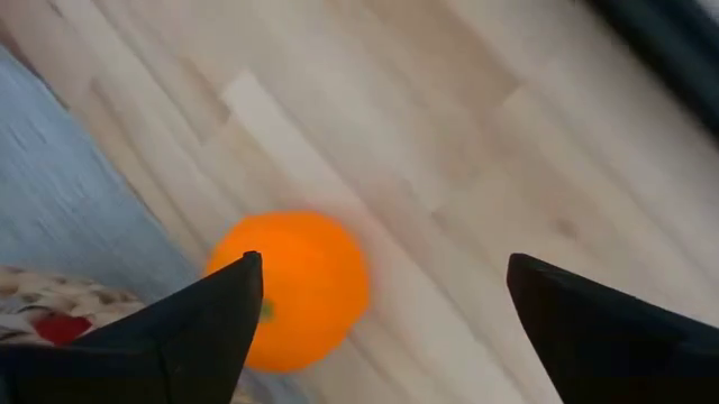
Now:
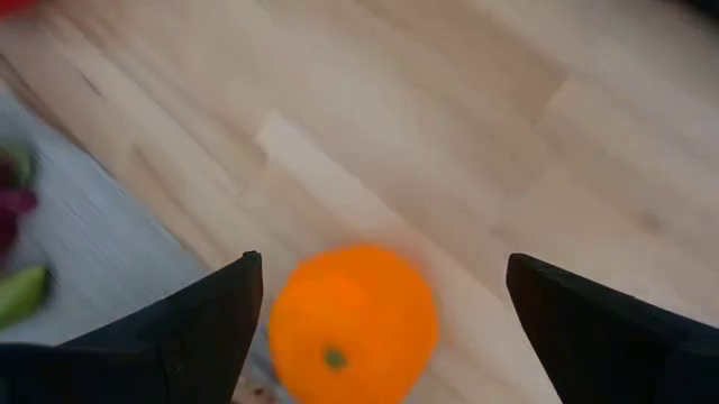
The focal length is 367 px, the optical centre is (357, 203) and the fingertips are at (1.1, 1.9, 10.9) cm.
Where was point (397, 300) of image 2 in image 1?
[333, 263]
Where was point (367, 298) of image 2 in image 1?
[305, 258]
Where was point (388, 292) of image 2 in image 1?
[325, 255]
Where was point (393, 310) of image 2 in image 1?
[328, 272]
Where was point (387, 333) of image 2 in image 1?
[319, 292]
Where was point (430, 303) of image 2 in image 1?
[365, 274]
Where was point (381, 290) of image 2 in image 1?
[319, 252]
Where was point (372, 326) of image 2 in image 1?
[307, 283]
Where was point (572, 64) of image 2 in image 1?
[525, 76]
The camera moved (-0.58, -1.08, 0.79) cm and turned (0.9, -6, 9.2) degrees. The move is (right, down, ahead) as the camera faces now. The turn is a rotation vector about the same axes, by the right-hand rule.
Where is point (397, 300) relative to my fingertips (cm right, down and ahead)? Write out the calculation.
In image 1: (333, 263)
Lens distortion: small
With the camera's turn undone = (333, 263) rotated by (-0.9, 6, -9.2) degrees = (382, 269)
Shift in y = 269 - 300 = -31 px
Pixels from centre = 269 - 203 = 66 px
Depth = (focal length * move down - pixels from centre * move ahead) / shift = (367 * (-1.08) - 66 * 0.79) / (-31) = (-396.36 - 52.14) / (-31) = -448.5 / (-31) = 14.5 cm
Right of the camera = (x - centre x) * depth / focal length = (397 - 357) * 14.5 / 367 = 1.6 cm
Down from the camera = (y - centre y) * depth / focal length = (300 - 203) * 14.5 / 367 = 3.8 cm
From the fingertips = (right, down, depth) - fingertips = (1.6, 3.8, 14.5) - (1.1, 1.9, 10.9) = (0.5, 1.9, 3.6) cm
Between the fingers? no
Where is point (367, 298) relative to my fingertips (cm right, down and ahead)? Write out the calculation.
In image 1: (305, 258)
Lens distortion: small
With the camera's turn undone = (305, 258) rotated by (-0.9, 6, -9.2) degrees = (353, 268)
Shift in y = 268 - 298 = -30 px
Pixels from centre = 268 - 203 = 65 px
Depth = (focal length * move down - pixels from centre * move ahead) / shift = (367 * (-1.08) - 65 * 0.79) / (-30) = (-396.36 - 51.35) / (-30) = -447.71 / (-30) = 14.9 cm
Right of the camera = (x - centre x) * depth / focal length = (367 - 357) * 14.9 / 367 = 0.4 cm
Down from the camera = (y - centre y) * depth / focal length = (298 - 203) * 14.9 / 367 = 3.9 cm
From the fingertips = (right, down, depth) - fingertips = (0.4, 3.9, 14.9) - (1.1, 1.9, 10.9) = (-0.7, 2.0, 4.0) cm
Between the fingers? no
